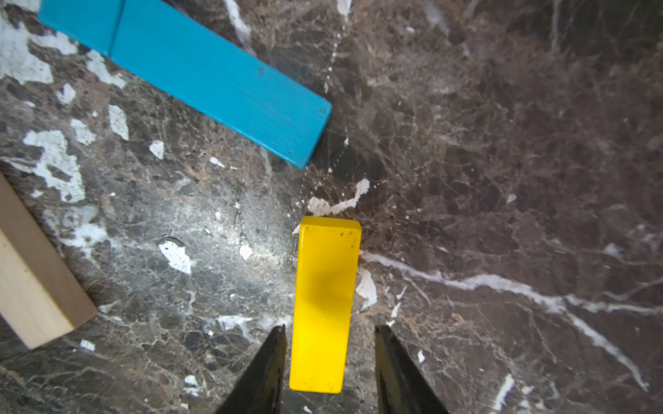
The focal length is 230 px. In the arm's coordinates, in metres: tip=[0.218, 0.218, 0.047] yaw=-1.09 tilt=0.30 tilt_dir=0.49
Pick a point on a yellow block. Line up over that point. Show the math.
Yellow block: pixel (326, 286)
Where the gripper would land: (330, 317)
Error right in the image ≈ -0.002 m
Error up in the image ≈ 0.014 m
Image right, in the arm's axes = (cos(yaw), sin(yaw)) = (cos(-1.09), sin(-1.09)) = (0.462, -0.887)
Image up, in the arm's axes = (-sin(yaw), cos(yaw)) = (0.887, 0.462)
Move = error right × image right + error up × image up = -0.002 × (0.462, -0.887) + 0.014 × (0.887, 0.462) = (0.011, 0.008) m
New position = tip + move = (0.218, 0.218) + (0.011, 0.008) = (0.229, 0.226) m
Distance to move = √(0.011² + 0.008²) = 0.014 m
Lined up before the move (within 0.02 m)? 0.014 < 0.02, so yes
